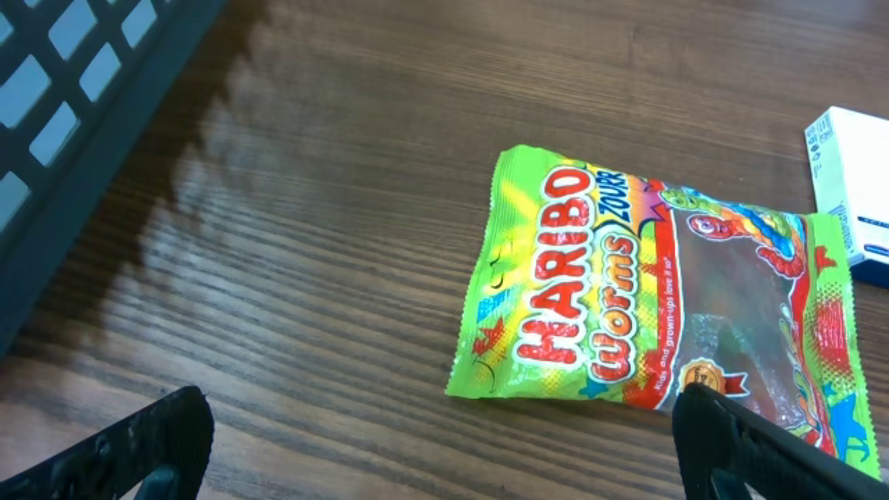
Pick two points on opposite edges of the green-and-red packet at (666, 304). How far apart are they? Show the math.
Physical span ≈ 17.8 cm
Opposite edges: (475, 268), (857, 341)
Span in the image = sqrt((857 - 475)^2 + (341 - 268)^2) = 389 px
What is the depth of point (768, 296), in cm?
19.5
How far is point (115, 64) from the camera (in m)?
0.202
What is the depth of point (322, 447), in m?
0.182
